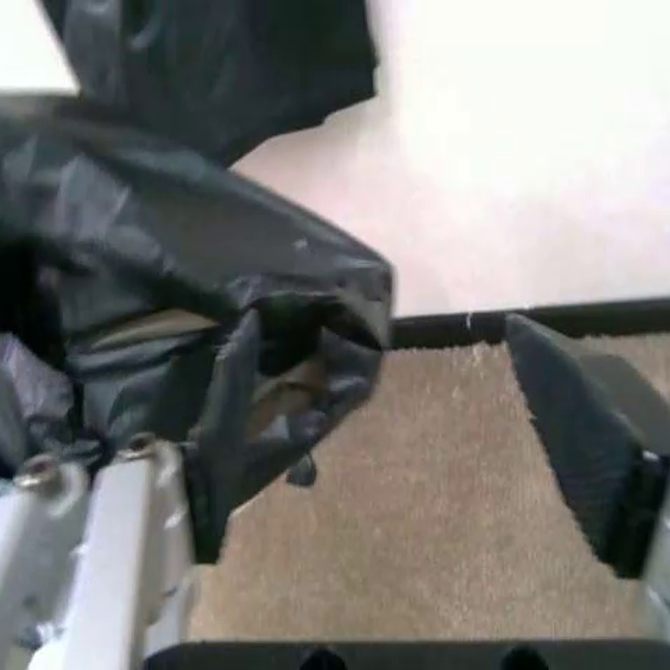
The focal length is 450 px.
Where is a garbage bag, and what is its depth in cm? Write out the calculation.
Position in the image: (222, 76)
Edge pixels: (78, 82), (373, 82)
Size in the image = 373 - 78 = 295 px
True size ~ 27.1 cm
Distance = focal length * true size / size in the image = 450 * 27.1 / 295 = 41.3 cm
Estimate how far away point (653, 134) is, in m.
0.441
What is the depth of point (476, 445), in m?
0.617
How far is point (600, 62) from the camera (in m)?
0.406
